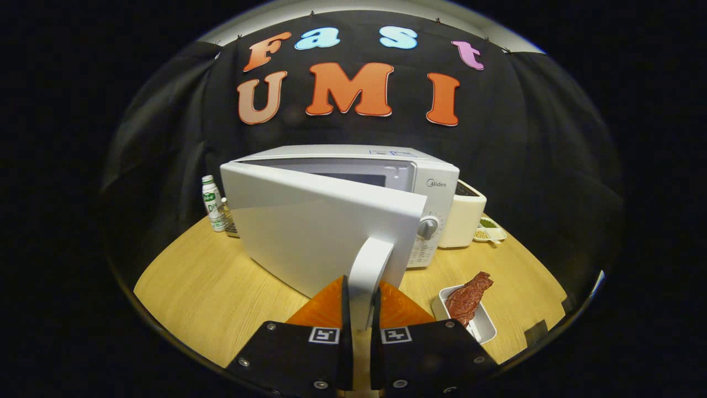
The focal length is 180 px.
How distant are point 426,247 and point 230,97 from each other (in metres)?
1.11

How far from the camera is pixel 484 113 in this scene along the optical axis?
22.36 inches

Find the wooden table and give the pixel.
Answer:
[210, 288]

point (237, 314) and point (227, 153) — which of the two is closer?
point (237, 314)

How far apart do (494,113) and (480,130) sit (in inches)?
5.86

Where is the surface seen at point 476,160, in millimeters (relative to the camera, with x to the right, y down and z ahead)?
(545, -246, 687)

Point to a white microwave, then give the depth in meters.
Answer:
(428, 188), 0.257 meters

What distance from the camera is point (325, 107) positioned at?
62.3 centimetres

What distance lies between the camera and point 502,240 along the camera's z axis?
0.44 meters

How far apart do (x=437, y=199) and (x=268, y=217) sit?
9.62 inches

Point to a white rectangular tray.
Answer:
(486, 326)

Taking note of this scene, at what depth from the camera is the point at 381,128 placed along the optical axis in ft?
2.17

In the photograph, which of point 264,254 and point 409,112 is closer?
point 264,254

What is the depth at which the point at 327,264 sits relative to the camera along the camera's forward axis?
0.18m

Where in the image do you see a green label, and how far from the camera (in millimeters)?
(211,203), 407 millimeters

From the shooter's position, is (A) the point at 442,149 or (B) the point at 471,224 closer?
(B) the point at 471,224

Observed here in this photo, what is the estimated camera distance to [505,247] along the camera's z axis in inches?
15.82

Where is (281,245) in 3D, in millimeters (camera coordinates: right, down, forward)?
(-100, 58, 215)

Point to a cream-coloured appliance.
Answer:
[464,219]

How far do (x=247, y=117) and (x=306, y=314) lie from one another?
94.7 cm

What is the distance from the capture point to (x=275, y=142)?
2.336 feet

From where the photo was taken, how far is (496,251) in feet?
1.28
